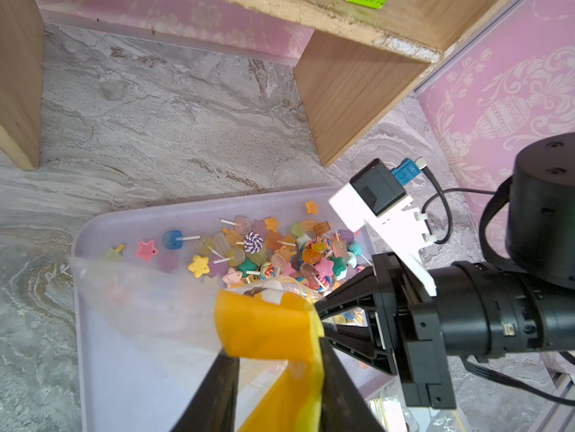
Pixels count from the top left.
Is the ziploc bag @ 159,311 sitting left or right of the fingertips?

Left

If we only count the gripper's forward direction, how far is the ziploc bag @ 159,311 from the fingertips? Answer in cm.

11.8 cm

